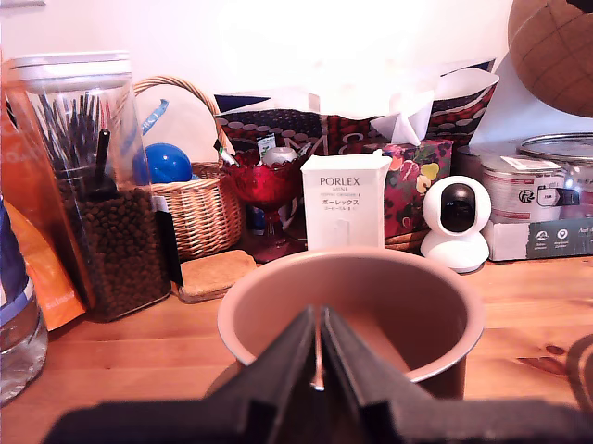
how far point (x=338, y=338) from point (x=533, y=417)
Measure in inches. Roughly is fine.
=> 2 inches
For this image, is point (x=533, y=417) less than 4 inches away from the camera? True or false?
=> true
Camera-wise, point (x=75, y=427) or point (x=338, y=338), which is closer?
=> point (x=75, y=427)
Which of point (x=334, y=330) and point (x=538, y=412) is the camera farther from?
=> point (x=334, y=330)
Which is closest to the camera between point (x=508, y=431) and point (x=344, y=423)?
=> point (x=508, y=431)
